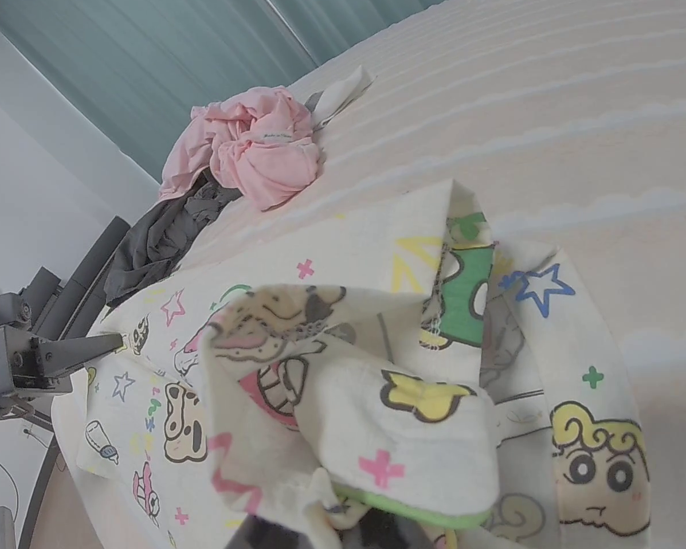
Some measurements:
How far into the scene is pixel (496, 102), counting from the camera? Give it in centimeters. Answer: 23.1 centimeters
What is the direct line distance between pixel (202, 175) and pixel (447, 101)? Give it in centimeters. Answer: 41.2 centimeters
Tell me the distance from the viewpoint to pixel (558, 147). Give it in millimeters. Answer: 163 millimeters
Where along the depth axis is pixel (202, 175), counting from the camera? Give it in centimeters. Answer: 48.2 centimeters
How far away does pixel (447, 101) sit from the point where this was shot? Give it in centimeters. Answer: 28.1 centimeters
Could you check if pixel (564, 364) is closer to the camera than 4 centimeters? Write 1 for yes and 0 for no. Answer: 0
